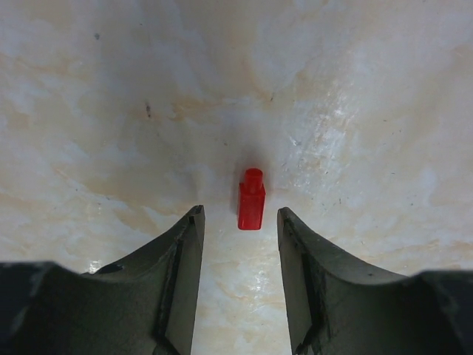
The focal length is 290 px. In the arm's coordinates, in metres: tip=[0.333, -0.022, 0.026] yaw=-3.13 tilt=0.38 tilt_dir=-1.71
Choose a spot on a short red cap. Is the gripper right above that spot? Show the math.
Short red cap: pixel (252, 190)
Where the gripper would land: (241, 212)
Gap right in the picture ≈ 0.005 m
Gap up in the picture ≈ 0.012 m
Picture right, in the arm's axes = (cos(yaw), sin(yaw)) = (cos(-3.13), sin(-3.13)) = (-1.000, -0.012)
Picture up, in the arm's axes = (-sin(yaw), cos(yaw)) = (0.012, -1.000)
Move = gap right × picture right + gap up × picture up = 0.005 × (-1.000, -0.012) + 0.012 × (0.012, -1.000) = (-0.005, -0.012) m
Goal = tip + move = (0.333, -0.022) + (-0.005, -0.012) = (0.328, -0.034) m
Length of the move = √((-0.005)² + (-0.012)²) = 0.013 m
Lined up (within 0.02 m)? 0.013 < 0.02, so yes
